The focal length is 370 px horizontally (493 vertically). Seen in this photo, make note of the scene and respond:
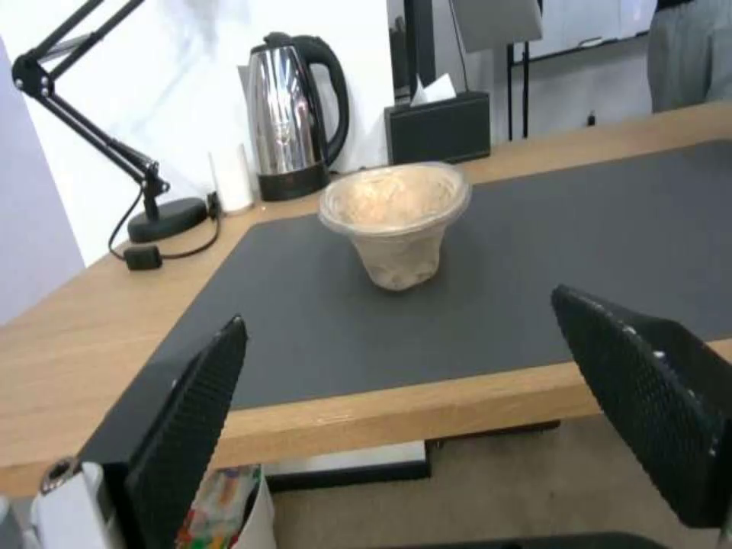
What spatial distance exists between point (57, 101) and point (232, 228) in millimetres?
331

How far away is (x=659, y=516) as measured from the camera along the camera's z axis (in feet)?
3.436

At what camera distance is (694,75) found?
99.7 cm

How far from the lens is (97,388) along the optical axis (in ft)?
0.987

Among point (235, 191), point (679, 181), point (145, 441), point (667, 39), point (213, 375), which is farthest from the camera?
point (667, 39)

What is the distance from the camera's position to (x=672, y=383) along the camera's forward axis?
7.4 cm

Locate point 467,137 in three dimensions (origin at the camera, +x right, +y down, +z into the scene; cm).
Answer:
(20.7, -21.1, 74.2)

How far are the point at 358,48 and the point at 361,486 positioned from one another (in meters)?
1.028

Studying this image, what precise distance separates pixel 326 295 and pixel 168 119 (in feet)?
2.280

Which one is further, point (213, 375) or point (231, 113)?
point (231, 113)

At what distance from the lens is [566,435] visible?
130.4 centimetres

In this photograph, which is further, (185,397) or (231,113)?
(231,113)

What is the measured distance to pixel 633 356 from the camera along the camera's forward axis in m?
0.085

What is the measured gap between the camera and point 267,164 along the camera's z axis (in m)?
0.727

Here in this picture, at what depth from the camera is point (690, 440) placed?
0.233ft

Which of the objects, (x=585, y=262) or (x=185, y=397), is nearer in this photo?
(x=185, y=397)

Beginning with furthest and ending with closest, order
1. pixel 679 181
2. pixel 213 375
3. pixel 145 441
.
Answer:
pixel 679 181 → pixel 213 375 → pixel 145 441

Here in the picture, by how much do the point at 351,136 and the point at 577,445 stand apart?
1.099 metres

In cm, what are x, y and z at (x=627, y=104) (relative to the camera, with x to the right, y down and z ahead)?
(189.2, -93.8, 263.9)

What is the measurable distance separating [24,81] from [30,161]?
34.0cm

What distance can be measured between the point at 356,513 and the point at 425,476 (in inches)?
9.80

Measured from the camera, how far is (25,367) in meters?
0.351

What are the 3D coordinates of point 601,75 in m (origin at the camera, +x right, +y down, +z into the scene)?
(1.681, -1.077, 2.609)
